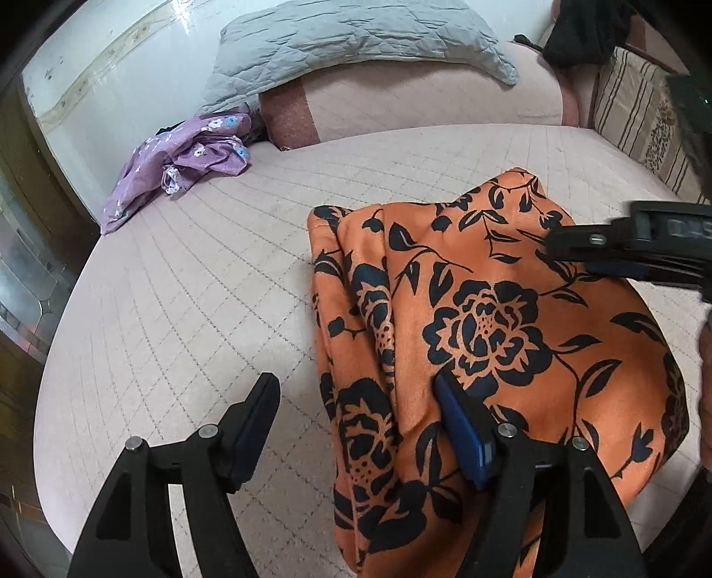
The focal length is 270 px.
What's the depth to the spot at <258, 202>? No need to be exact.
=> 34 centimetres
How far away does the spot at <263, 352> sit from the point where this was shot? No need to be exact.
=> 20 centimetres
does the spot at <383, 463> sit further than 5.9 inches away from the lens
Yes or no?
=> no
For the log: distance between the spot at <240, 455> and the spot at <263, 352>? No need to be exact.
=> 13 centimetres
